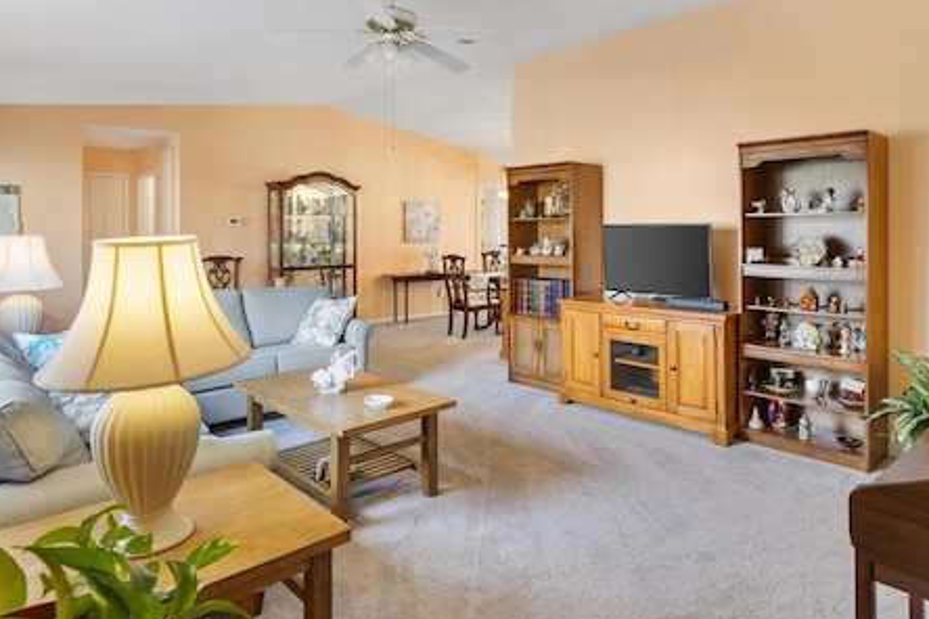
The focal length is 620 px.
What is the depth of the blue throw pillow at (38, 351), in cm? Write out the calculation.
Edge pixels: (11, 336), (65, 336)
Actual size ≈ 30.7 cm
Size in pixels = 65 - 11 = 54 px
Depth = focal length * actual size / size in pixels = 620 * 30.7 / 54 = 352.5 cm
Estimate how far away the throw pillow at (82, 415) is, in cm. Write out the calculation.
Edge pixels: (50, 398), (108, 398)
Actual size ≈ 23.6 cm
Size in pixels = 108 - 50 = 58 px
Depth = focal length * actual size / size in pixels = 620 * 23.6 / 58 = 252.3 cm
